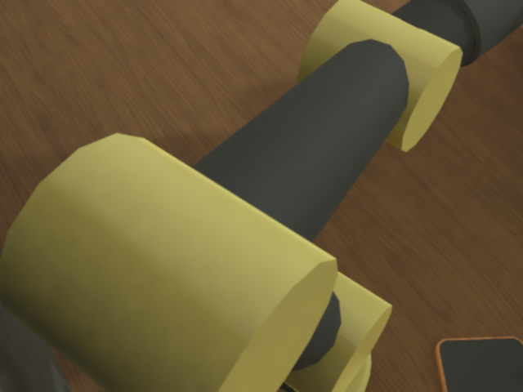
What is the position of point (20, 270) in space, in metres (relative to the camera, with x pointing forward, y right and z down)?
(0.233, -0.082, 0.026)

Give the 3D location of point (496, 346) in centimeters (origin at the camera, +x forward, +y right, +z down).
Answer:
(56.3, 19.4, 12.4)

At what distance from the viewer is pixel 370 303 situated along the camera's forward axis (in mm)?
452

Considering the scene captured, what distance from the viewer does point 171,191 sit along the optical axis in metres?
0.24

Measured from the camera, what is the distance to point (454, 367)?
1.815 feet

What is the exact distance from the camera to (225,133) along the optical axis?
703 mm

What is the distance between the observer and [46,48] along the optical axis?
0.77m

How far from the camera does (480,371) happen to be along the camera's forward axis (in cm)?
55.1

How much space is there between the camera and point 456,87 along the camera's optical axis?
74.0cm

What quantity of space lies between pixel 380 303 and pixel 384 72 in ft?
0.50

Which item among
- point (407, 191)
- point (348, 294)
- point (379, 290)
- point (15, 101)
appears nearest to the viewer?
point (348, 294)

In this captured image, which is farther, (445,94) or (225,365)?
(445,94)

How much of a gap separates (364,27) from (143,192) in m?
0.31

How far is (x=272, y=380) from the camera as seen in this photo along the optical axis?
0.852ft

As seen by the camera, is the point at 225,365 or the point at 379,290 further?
the point at 379,290

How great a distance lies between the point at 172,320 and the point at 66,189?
0.06 m

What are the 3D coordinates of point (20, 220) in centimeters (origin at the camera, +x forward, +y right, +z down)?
(23.3, -8.2, 0.9)

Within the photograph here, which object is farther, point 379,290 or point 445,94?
point 379,290

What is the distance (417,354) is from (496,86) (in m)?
0.33

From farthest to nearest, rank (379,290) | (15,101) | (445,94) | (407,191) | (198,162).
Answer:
(15,101), (407,191), (379,290), (445,94), (198,162)

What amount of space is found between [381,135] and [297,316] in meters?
0.20

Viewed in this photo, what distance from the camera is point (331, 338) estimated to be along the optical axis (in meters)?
0.42

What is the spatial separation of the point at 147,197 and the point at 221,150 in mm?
77
